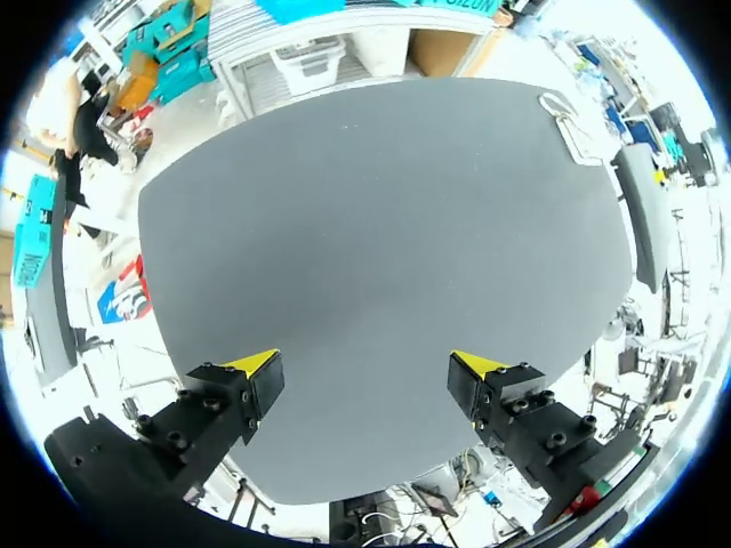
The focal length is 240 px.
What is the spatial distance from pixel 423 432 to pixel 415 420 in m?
0.032

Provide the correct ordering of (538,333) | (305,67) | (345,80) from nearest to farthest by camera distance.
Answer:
(538,333) < (305,67) < (345,80)

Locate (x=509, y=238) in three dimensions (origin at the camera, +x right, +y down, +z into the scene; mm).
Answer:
(245, -57, 354)

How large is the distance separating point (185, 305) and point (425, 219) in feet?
1.282

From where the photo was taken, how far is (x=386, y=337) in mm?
327

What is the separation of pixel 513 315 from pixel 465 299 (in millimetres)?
105

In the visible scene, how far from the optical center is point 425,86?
0.353 meters

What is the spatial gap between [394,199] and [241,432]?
0.329 metres

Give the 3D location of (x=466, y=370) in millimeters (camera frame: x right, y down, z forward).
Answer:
(43, 42, 90)

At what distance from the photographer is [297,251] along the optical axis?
0.320 m

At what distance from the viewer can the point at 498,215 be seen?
1.160 feet

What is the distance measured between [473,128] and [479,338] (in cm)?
37.2

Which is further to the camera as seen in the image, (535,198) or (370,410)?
(535,198)

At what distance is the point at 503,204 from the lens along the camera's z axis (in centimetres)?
35.6

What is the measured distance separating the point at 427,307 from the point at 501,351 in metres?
0.163

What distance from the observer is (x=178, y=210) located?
302mm

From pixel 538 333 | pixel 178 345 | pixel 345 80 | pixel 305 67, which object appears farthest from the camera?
pixel 345 80

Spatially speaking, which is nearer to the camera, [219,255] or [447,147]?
[219,255]

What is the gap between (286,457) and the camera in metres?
0.301

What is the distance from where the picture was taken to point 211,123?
990mm

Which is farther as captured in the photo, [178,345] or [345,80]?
[345,80]

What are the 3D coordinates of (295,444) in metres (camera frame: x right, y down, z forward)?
(-0.112, 0.278, 0.304)

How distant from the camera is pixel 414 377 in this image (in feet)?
1.077
